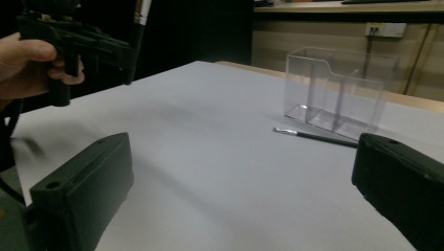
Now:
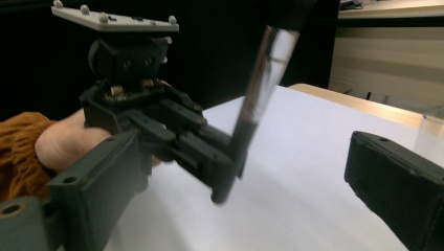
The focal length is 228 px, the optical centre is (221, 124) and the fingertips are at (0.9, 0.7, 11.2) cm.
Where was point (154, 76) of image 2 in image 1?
[72, 15]
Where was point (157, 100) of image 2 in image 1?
[77, 29]
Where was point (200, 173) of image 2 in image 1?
[113, 58]
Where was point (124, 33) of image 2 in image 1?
out of view
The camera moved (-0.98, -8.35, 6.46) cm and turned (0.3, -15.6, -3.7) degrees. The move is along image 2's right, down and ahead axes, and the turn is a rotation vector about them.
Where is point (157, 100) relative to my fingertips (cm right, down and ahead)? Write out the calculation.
Same point in image 1: (77, 29)
Lens distortion: small
With the camera's turn undone = (77, 29) rotated by (-0.3, 15.6, 3.7) degrees = (158, 35)
Disparity in y = 35 - 100 = -65 px
Pixels from centre = 35 - 124 = -89 px
Depth = (focal length * move down - pixels from centre * move ahead) / disparity = (228 * (-8.35) - (-89) * 6.46) / (-65) = (-1903.8 - (-574.94)) / (-65) = -1328.86 / (-65) = 20.4 cm
Right of the camera = (x - centre x) * depth / focal length = (157 - 221) * 20.4 / 228 = -5.7 cm
Down from the camera = (y - centre y) * depth / focal length = (100 - 124) * 20.4 / 228 = -2.1 cm
From the fingertips = (right, down, depth) - fingertips = (-5.7, -2.1, 20.4) - (0.9, 0.7, 11.2) = (-6.6, -2.8, 9.2) cm
Between the fingers? no
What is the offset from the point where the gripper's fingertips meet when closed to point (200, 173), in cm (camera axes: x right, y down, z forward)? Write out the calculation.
Same point in image 1: (113, 58)
Lens distortion: small
With the camera's turn undone = (113, 58) rotated by (-0.3, 15.6, 3.7) degrees = (186, 60)
Disparity in y = 60 - 173 = -113 px
Pixels from centre = 60 - 124 = -64 px
Depth = (focal length * move down - pixels from centre * move ahead) / disparity = (228 * (-8.35) - (-64) * 6.46) / (-113) = (-1903.8 - (-413.44)) / (-113) = -1490.36 / (-113) = 13.2 cm
Right of the camera = (x - centre x) * depth / focal length = (200 - 221) * 13.2 / 228 = -1.2 cm
Down from the camera = (y - centre y) * depth / focal length = (173 - 124) * 13.2 / 228 = 2.8 cm
From the fingertips = (right, down, depth) - fingertips = (-1.2, 2.8, 13.2) - (0.9, 0.7, 11.2) = (-2.1, 2.1, 2.0) cm
Between the fingers? no
